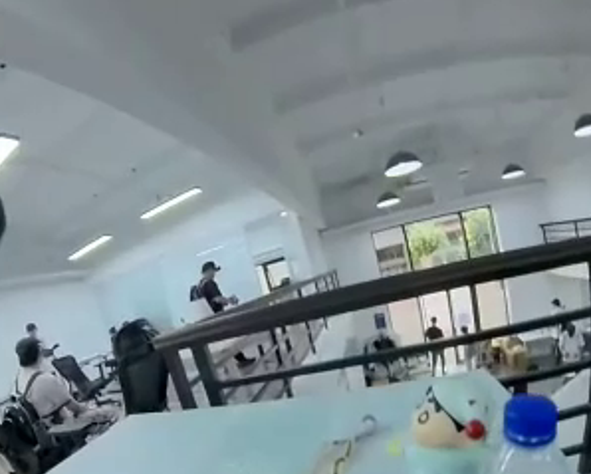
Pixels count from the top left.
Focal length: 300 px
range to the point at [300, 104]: 4.57 meters
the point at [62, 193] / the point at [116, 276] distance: 2.28 meters
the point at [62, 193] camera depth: 4.38 meters
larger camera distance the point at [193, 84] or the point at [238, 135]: the point at [238, 135]
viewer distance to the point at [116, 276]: 5.96 meters
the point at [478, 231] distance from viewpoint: 6.76 meters
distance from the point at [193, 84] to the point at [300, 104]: 2.86 meters
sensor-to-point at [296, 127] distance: 5.21 meters
